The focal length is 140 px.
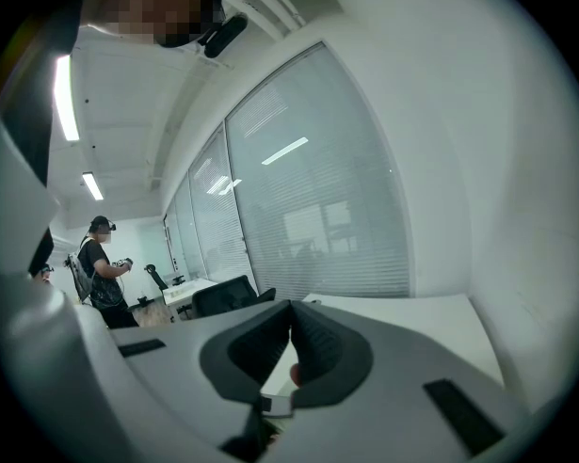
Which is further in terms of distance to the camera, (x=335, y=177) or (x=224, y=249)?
(x=224, y=249)

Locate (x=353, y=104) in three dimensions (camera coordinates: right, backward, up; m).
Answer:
(0.310, -0.515, 0.617)

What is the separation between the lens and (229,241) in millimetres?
1254

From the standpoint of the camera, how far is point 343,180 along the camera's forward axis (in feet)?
2.051

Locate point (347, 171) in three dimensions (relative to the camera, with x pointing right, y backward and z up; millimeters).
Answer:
(272, -605, 279)

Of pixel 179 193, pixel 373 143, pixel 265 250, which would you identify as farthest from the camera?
pixel 179 193

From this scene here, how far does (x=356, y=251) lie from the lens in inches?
25.28

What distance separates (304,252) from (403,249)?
0.506 metres

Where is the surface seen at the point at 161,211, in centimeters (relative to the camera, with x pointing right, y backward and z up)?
(-375.9, -333.8, 57.9)

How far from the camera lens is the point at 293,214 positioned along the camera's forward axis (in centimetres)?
81.7

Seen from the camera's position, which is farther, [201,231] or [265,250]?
[201,231]

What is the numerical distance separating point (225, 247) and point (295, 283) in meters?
0.805

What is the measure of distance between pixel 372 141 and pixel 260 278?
1131 millimetres

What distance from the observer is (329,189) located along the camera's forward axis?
672mm

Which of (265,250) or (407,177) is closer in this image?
(407,177)

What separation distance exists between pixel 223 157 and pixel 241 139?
277 mm

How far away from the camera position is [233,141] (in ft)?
3.399

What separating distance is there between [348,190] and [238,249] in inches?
38.49

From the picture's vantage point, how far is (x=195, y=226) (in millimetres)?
1723

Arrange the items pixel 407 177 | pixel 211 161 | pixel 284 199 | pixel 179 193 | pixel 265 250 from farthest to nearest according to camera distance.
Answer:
pixel 179 193 → pixel 211 161 → pixel 265 250 → pixel 284 199 → pixel 407 177

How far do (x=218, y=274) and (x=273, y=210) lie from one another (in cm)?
112.5

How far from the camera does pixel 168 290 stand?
1.350 meters

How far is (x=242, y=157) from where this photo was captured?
0.998 metres
